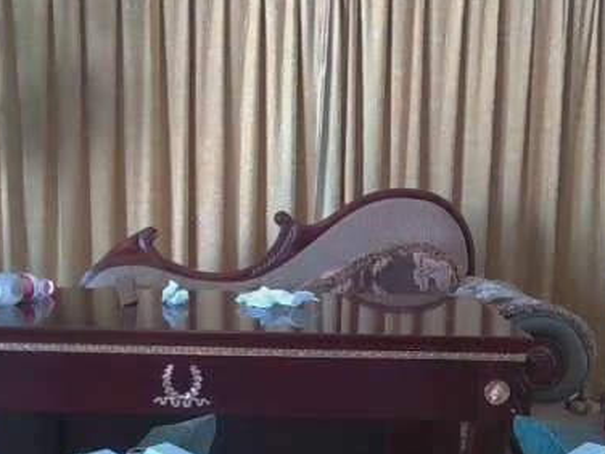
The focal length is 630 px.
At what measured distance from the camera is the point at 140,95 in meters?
3.198

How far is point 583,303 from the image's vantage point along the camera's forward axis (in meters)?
3.185

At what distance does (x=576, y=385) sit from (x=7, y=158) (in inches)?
110.26

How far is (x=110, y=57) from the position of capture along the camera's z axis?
10.498 feet

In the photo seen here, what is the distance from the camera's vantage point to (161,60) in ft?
10.525

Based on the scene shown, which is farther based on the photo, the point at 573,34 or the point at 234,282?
the point at 573,34

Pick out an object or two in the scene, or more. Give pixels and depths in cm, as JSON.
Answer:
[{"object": "wads", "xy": [275, 298], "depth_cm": 125.9}]

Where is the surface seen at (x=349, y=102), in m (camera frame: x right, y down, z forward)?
(0.241, -0.615, 3.186)

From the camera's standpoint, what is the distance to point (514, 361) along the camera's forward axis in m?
1.044

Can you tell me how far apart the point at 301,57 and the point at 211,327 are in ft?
7.588

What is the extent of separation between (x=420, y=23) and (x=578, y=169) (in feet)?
3.567

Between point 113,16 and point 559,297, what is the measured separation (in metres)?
2.630

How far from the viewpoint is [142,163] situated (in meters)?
3.209

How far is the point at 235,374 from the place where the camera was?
106.7cm

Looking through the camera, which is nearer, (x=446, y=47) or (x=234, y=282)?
(x=234, y=282)

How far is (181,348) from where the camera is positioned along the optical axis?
106.6cm

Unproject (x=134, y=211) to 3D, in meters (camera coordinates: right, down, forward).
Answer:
(-0.839, -0.072, 3.230)
